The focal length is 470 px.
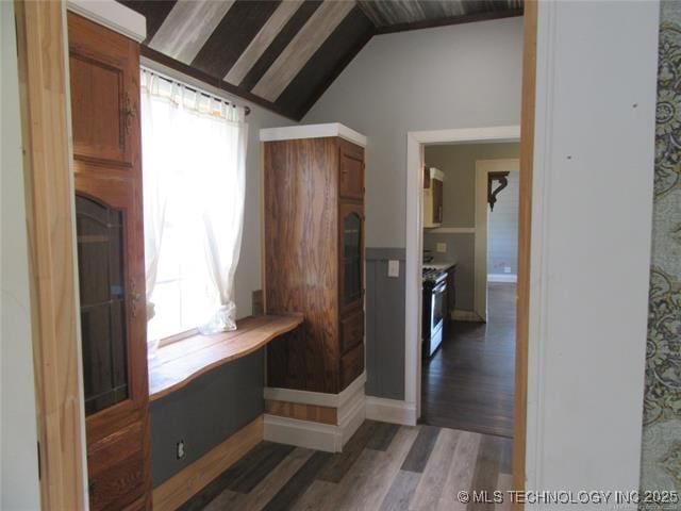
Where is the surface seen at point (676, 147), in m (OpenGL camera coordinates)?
(0.38, 0.12, -0.53)

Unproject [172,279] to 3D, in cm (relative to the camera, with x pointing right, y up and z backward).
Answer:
(-90, -13, -252)

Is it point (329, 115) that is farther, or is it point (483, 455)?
point (329, 115)

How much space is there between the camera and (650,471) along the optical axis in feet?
1.82

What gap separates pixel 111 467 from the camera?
1563 millimetres

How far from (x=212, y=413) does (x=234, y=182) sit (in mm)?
1381

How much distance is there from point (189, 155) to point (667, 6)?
2322mm

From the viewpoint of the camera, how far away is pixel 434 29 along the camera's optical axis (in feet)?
11.0

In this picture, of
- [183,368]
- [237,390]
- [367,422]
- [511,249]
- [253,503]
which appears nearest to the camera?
[183,368]

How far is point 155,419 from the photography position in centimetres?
233

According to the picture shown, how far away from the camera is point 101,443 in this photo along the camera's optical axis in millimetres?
1530

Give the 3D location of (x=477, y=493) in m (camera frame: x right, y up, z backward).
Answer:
(0.78, -1.35, -2.67)

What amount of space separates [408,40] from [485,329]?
418 centimetres

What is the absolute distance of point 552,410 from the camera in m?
0.58

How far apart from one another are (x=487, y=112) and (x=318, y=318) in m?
1.85

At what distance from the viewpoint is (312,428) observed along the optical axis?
10.5ft

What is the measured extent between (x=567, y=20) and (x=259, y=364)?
3021 mm

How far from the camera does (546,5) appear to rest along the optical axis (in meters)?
0.56

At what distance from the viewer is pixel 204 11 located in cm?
226

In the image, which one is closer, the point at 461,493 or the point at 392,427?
the point at 461,493

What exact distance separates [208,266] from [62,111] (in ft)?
5.95

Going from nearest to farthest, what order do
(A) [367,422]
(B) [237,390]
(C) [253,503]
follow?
(C) [253,503] < (B) [237,390] < (A) [367,422]

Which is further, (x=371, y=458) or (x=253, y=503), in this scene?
(x=371, y=458)
